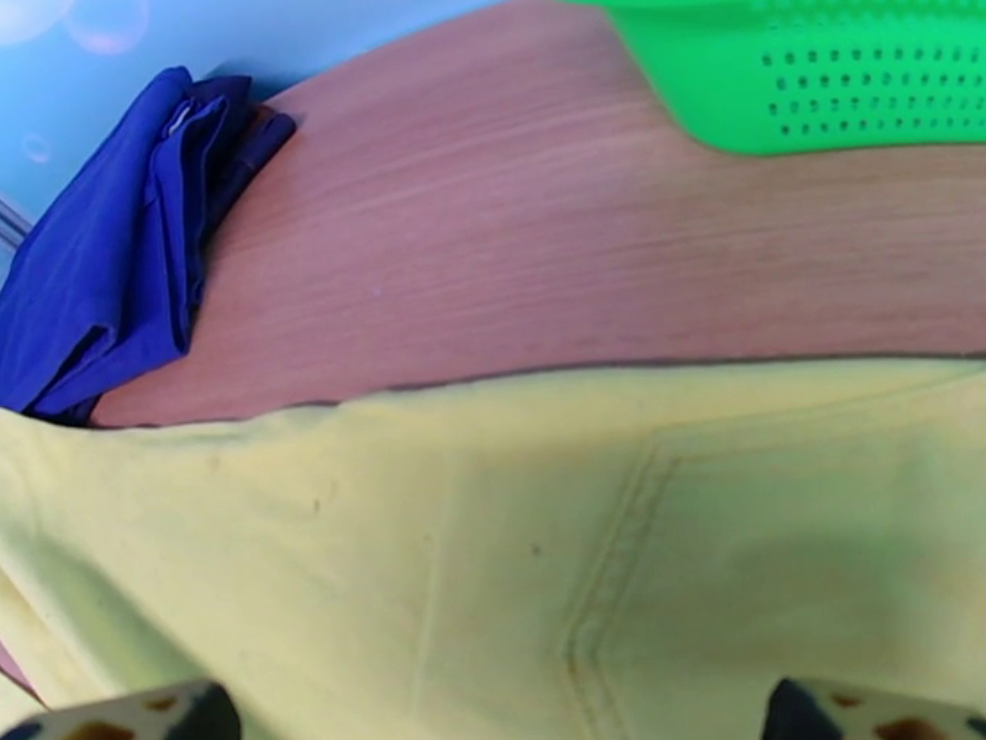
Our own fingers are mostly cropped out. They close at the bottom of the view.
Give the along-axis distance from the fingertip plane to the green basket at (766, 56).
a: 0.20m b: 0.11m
b
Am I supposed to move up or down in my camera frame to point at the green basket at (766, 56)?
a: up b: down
a
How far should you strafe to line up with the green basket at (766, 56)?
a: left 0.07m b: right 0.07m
b
